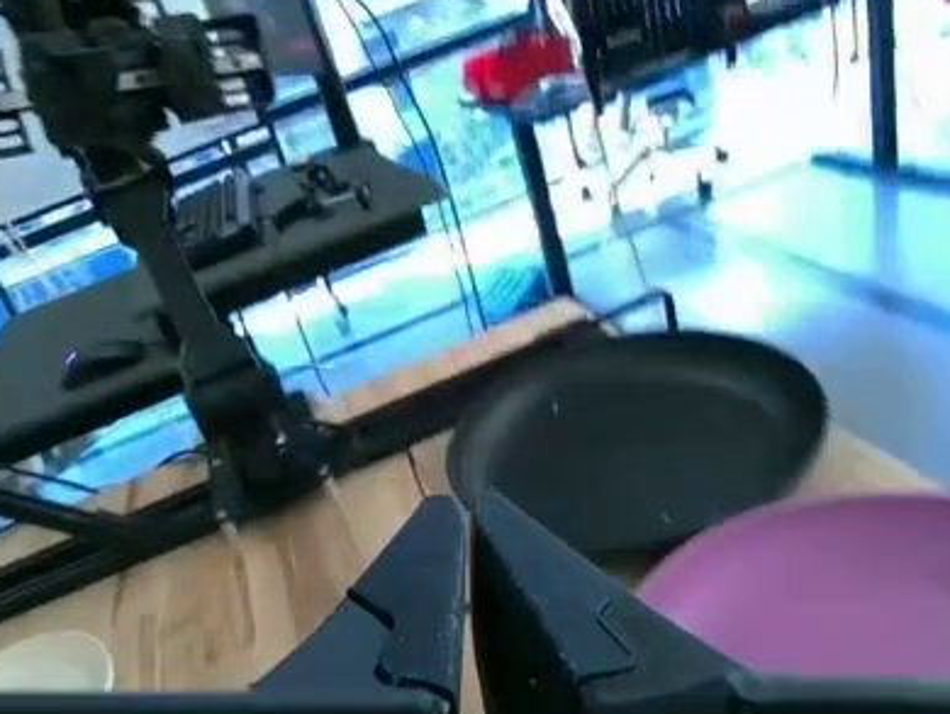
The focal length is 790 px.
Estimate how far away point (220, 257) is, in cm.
110.9
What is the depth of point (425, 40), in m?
3.470
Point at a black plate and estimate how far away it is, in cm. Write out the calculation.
Location: (651, 430)
Endpoints: (448, 460), (824, 428)
Apparent size = √((824 - 448)² + (460 - 428)²) = 377 px
Actual size ≈ 19.5 cm
Depth = focal length × actual size / apparent size = 790 × 19.5 / 377 = 40.9 cm
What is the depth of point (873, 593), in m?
0.297
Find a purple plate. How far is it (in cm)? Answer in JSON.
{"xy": [863, 586], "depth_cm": 30.0}
